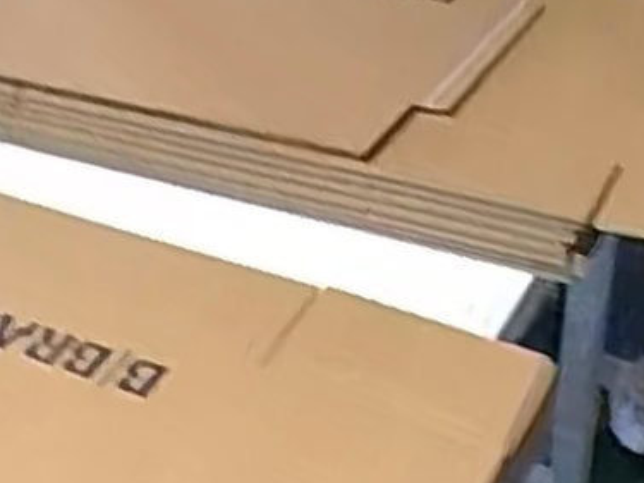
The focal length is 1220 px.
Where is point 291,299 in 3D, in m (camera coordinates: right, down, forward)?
(-0.023, 0.044, 0.933)

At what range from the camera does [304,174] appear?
1.111 meters

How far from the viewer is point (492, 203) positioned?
104.2 centimetres

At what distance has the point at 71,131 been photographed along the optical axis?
121.1 centimetres

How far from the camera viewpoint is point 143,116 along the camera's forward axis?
1178mm

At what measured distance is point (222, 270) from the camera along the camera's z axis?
3.167 ft

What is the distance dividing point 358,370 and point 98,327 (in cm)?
19.9

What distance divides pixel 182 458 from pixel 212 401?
5.6cm

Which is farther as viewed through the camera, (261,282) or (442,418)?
(261,282)

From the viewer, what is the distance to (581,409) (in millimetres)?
1565

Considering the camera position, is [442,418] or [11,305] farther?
[11,305]

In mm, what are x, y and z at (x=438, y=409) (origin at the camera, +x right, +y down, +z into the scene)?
(80, 115, 829)

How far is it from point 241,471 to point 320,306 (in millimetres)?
154

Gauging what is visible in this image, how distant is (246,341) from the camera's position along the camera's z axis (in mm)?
912

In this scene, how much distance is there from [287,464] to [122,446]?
115 mm

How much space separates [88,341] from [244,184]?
28.8 centimetres

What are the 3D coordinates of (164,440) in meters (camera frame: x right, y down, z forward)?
(-0.108, 0.136, 0.846)

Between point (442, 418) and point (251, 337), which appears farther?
point (251, 337)

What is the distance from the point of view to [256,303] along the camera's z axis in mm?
934

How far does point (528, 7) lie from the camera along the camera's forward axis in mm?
1291
